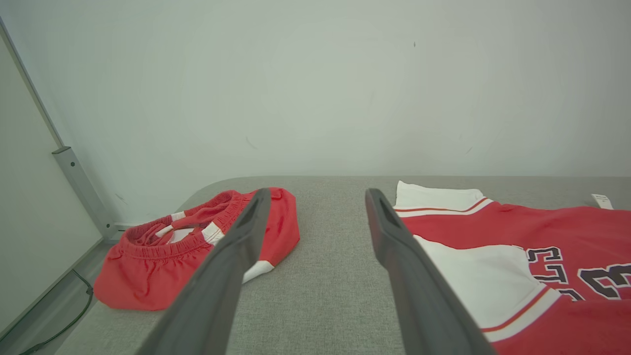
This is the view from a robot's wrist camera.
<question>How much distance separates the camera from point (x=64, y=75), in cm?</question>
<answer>approximately 57.2 cm</answer>
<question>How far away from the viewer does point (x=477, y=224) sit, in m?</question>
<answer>approximately 0.311 m</answer>
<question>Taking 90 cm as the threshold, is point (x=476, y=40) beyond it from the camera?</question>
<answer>no</answer>
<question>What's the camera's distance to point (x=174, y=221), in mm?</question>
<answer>approximately 340 mm</answer>
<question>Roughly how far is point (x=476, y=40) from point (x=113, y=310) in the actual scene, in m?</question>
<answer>approximately 0.743 m</answer>
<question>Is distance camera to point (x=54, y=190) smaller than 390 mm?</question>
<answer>no</answer>
